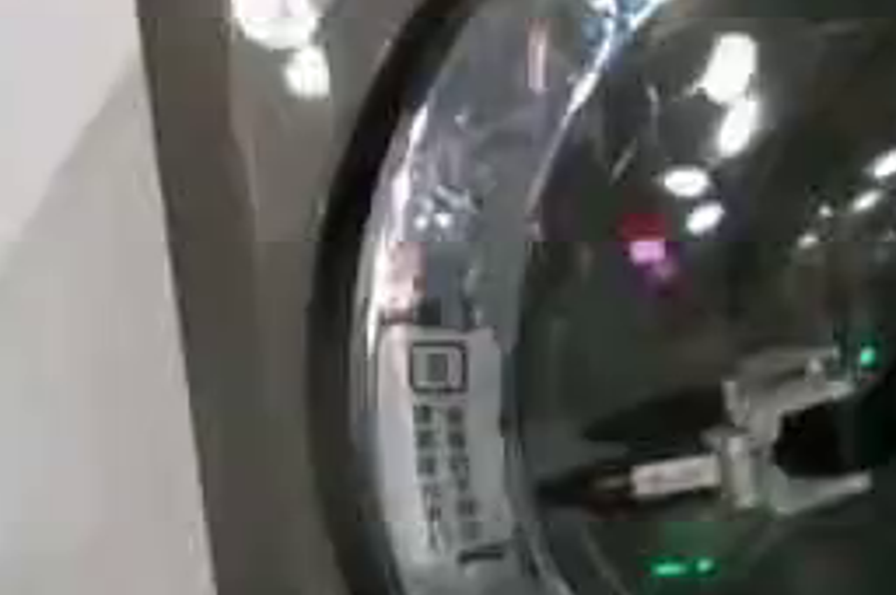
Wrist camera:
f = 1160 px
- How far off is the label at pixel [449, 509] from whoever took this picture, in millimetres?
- 520mm
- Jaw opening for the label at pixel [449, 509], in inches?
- 2.2in
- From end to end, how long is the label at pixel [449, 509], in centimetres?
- 10.5cm
